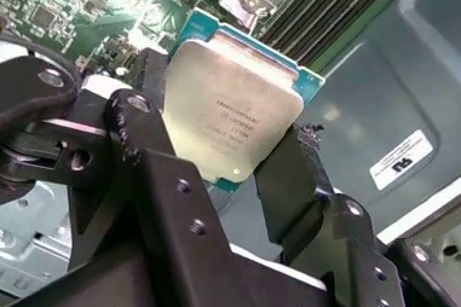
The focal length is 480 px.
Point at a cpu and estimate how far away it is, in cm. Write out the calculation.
Pixel: (229, 105)
Edge pixels: (165, 72), (282, 138)
Size in pixels = √((282 − 165)² + (138 − 72)²) = 134 px
True size ≈ 4.3 cm
Depth = focal length × true size / size in pixels = 480 × 4.3 / 134 = 15.4 cm
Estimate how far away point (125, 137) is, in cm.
10.0
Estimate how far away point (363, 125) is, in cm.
25.1
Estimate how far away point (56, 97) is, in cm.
10.1
